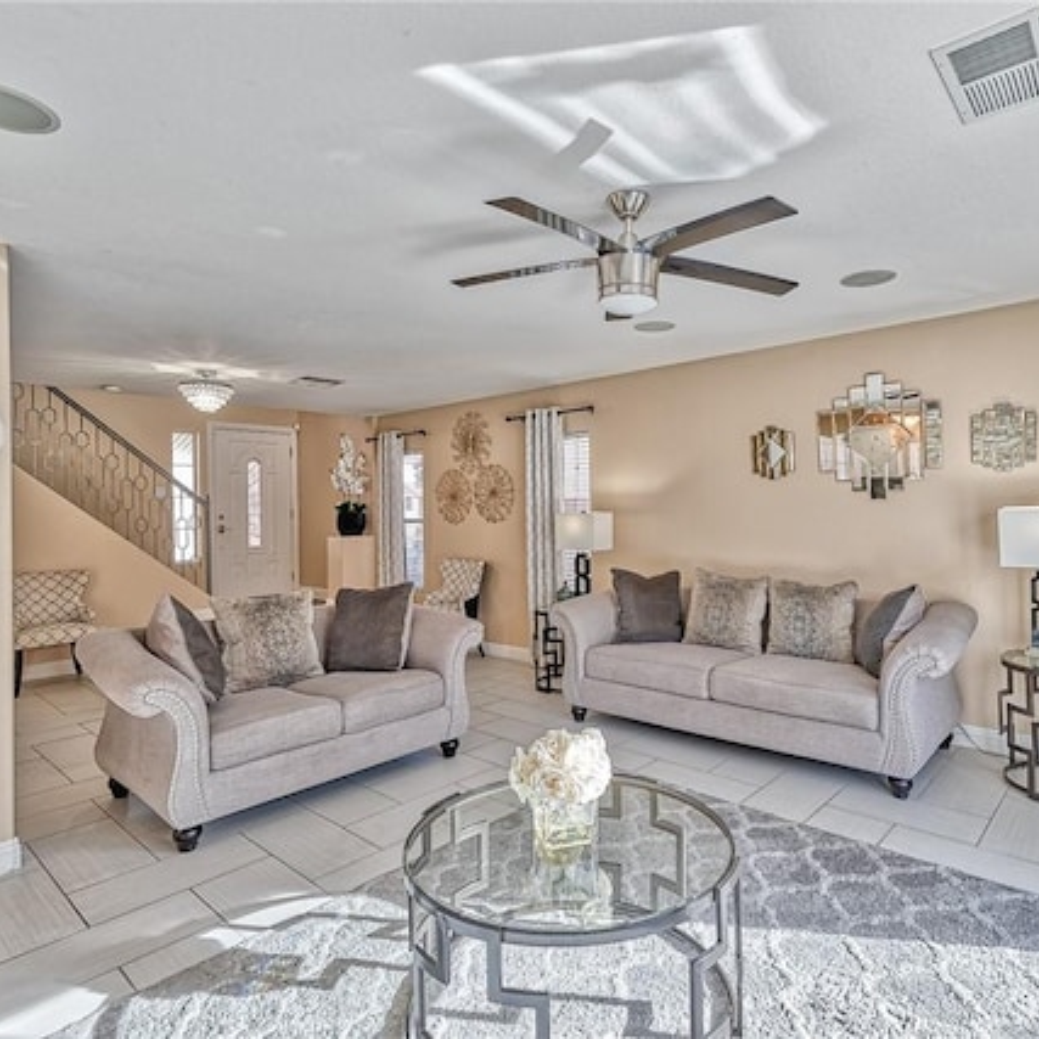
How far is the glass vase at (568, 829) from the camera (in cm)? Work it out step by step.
Opposite edges: (531, 832), (598, 832)
Actual size ~ 19.8 cm
Size in pixels = 598 - 531 = 67 px
Focal length ~ 710 px
Depth = focal length * actual size / size in pixels = 710 * 19.8 / 67 = 209.8 cm
